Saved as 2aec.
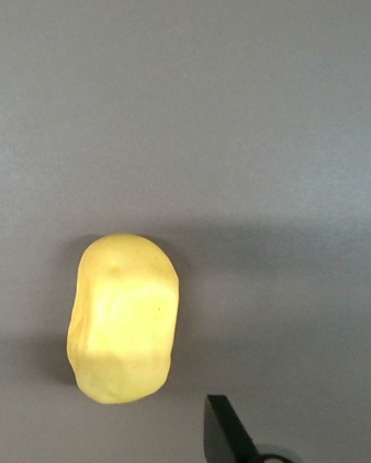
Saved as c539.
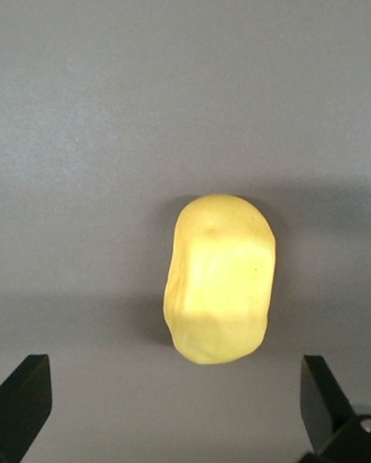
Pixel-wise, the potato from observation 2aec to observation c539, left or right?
Right.
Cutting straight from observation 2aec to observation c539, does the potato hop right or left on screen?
Right.
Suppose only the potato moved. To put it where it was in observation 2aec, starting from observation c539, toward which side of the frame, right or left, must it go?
Left.
